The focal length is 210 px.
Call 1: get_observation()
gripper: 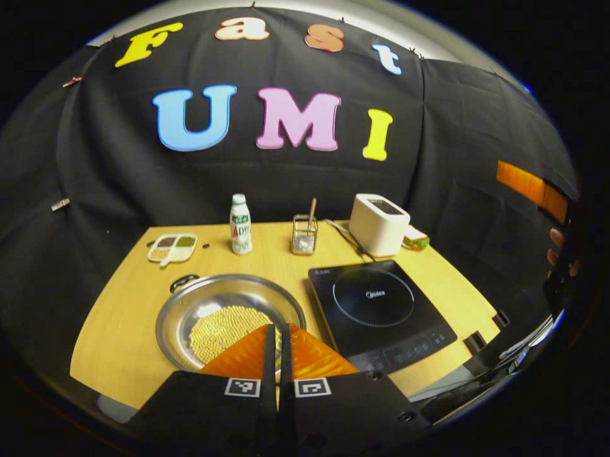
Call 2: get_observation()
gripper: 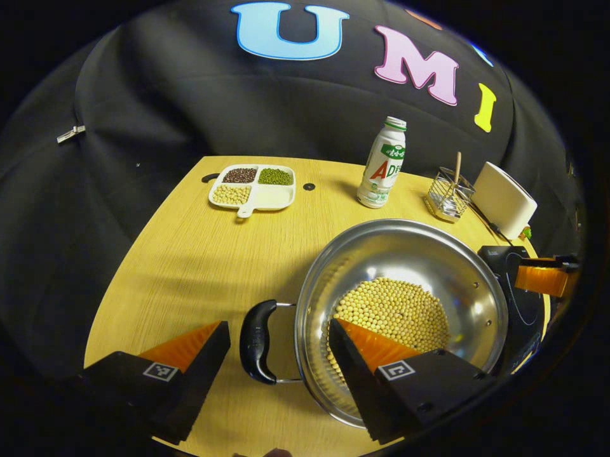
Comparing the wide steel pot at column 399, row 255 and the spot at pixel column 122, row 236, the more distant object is the spot at pixel column 122, row 236.
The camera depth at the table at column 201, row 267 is 24.5 centimetres.
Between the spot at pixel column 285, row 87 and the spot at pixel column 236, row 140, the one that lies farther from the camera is the spot at pixel column 236, row 140.
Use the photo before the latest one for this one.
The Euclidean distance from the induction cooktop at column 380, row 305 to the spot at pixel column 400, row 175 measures 91.3 centimetres.
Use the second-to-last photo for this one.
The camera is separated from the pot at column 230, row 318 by 36.1 centimetres.
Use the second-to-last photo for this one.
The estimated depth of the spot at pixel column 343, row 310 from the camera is 38.3 centimetres.
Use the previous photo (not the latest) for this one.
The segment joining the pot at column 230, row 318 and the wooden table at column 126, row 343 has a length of 27.2 centimetres.
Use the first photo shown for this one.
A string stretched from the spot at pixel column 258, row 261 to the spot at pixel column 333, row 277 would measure 24.9 centimetres.
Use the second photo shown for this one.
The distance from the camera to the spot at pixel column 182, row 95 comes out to 36.3 centimetres.
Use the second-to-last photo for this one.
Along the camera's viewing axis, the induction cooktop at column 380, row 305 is 39.8 centimetres out.
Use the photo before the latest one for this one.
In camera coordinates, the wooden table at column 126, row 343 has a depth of 24.0 centimetres.
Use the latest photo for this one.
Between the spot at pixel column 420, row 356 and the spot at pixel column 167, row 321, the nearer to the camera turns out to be the spot at pixel column 420, row 356.
